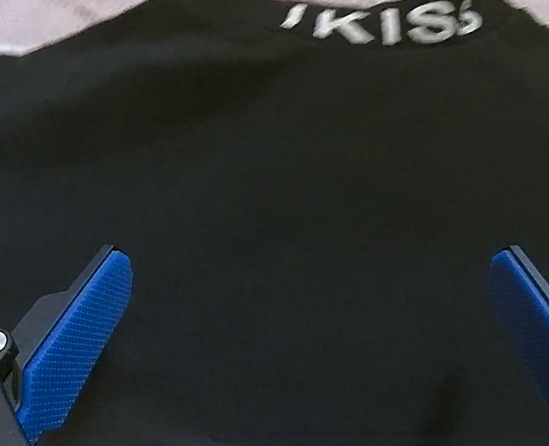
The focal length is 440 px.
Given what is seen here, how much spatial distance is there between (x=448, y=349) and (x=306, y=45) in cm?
12.3

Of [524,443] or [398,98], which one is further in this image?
[398,98]

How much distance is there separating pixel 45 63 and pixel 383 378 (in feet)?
0.585

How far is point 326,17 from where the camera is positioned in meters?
0.171

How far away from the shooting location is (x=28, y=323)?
8.2cm

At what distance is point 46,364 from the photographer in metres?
0.076

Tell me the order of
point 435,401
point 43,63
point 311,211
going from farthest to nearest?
point 43,63
point 311,211
point 435,401

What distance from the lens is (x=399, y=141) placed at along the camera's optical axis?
14.7cm

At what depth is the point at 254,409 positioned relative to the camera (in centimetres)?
11.5

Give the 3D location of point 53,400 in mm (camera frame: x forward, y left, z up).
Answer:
(76, 44, -38)

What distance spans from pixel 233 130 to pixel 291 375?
0.084 metres

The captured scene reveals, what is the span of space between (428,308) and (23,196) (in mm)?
137

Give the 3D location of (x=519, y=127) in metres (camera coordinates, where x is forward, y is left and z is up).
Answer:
(0.149, -0.095, 0.034)

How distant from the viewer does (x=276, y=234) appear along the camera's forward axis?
0.437 feet

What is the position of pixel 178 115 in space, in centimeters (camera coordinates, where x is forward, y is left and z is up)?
(15.2, 3.5, 3.8)

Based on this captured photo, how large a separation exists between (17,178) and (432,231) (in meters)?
0.143

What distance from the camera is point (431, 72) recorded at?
0.160 metres

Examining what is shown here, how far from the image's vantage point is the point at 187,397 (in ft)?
0.381

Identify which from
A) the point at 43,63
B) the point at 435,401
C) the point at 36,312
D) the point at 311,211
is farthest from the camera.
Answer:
the point at 43,63

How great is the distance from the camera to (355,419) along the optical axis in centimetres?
11.3

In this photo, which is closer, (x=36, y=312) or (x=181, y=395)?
(x=36, y=312)

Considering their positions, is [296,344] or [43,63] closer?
[296,344]

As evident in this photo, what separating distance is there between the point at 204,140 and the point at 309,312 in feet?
0.223
